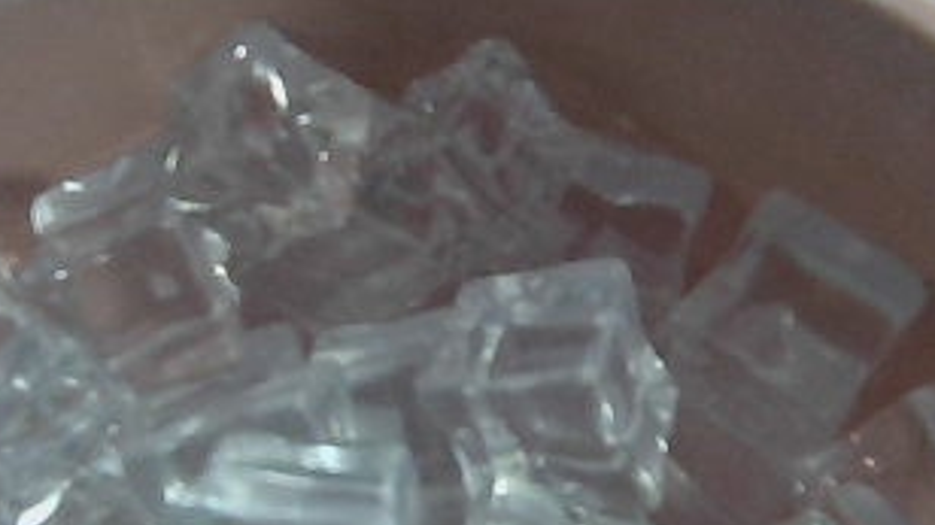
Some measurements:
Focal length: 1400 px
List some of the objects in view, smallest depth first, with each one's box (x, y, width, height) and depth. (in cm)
clear plastic cube: [422, 258, 255, 255], 16.3 cm
clear plastic cube: [167, 24, 234, 246], 16.4 cm
clear plastic cube: [21, 206, 219, 185], 16.7 cm
clear plastic cube: [662, 191, 264, 282], 16.8 cm

